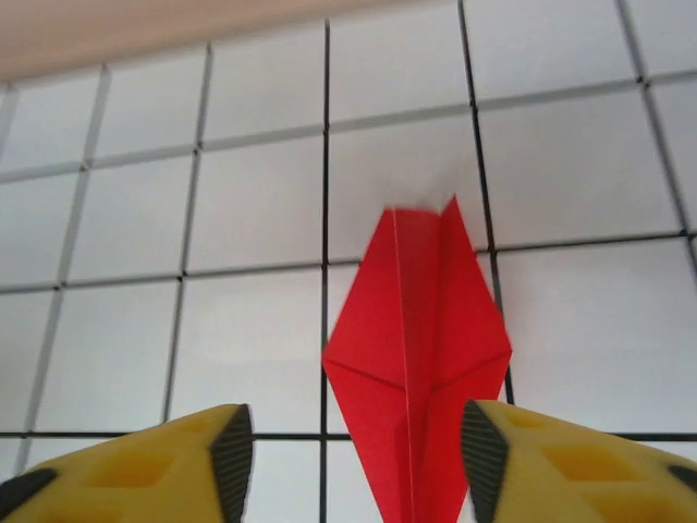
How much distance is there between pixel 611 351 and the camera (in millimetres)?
218

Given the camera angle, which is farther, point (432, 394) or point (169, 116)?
point (169, 116)

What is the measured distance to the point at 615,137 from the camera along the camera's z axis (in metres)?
0.252

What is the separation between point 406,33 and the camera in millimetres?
311

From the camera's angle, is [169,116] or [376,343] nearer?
[376,343]

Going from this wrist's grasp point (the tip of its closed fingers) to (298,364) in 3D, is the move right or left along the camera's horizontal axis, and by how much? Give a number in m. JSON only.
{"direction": "left", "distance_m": 0.031}

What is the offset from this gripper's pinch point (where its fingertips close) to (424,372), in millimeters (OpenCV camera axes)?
(37, 20, 129)

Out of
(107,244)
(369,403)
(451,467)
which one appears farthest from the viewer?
(107,244)

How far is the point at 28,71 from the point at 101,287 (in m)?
0.249

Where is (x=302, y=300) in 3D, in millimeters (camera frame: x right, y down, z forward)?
(-28, 21, 264)

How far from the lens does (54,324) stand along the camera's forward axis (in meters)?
0.300

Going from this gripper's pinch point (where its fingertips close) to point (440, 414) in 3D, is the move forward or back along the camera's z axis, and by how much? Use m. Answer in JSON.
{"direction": "forward", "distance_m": 0.123}

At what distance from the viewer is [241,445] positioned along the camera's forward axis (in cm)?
8.6

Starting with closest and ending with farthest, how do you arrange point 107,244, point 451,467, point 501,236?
point 451,467 → point 501,236 → point 107,244

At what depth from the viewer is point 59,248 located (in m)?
0.320

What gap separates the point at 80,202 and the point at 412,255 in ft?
0.865

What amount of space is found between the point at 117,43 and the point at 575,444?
0.446 metres

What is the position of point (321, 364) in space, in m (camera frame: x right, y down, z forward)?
(-0.015, 0.057, 0.249)

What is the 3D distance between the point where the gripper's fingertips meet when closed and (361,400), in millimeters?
142

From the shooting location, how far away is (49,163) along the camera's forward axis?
352 millimetres

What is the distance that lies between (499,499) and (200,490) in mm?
49

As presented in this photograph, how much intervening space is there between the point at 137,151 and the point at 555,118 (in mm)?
301

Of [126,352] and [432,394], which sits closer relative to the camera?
[432,394]

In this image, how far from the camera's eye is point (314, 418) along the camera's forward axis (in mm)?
240

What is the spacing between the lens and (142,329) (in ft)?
0.927

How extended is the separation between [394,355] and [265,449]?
90mm

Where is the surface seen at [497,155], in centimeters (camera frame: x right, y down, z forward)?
(9.2, -6.9, 26.5)
